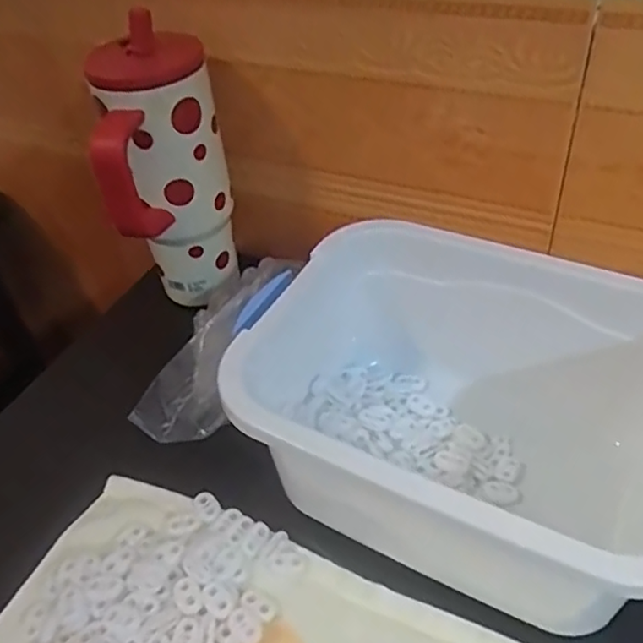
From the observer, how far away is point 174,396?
0.41m

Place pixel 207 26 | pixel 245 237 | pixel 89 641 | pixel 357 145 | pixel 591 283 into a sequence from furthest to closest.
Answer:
pixel 245 237 → pixel 357 145 → pixel 207 26 → pixel 591 283 → pixel 89 641

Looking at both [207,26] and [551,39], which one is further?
[207,26]

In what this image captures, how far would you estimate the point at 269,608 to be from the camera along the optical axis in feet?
1.21

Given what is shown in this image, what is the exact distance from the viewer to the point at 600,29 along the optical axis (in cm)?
37.0

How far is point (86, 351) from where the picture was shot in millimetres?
545

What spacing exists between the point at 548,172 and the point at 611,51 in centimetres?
8.4

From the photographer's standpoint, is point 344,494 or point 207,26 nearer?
point 344,494

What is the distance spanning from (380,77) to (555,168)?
14.1 centimetres

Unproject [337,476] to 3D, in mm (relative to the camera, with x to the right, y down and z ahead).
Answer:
(10, 93, 387)

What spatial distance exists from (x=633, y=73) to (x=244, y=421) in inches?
11.80

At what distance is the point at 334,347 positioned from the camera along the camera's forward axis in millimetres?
468

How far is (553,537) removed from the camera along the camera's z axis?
10.85 inches

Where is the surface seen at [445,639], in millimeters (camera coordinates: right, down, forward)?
(69, 177, 358)

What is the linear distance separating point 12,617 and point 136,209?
28.1 centimetres

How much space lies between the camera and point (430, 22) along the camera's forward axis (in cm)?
40.9

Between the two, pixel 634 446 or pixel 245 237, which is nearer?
pixel 634 446

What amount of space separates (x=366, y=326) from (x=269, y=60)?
8.54 inches

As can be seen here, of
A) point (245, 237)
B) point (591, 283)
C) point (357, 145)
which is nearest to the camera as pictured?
point (591, 283)

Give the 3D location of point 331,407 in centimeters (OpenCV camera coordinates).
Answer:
(0.7, 5.8, 43.2)

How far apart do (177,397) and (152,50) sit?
25.3 centimetres

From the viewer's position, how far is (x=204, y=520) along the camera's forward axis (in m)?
0.42

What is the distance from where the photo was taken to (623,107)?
0.39 meters
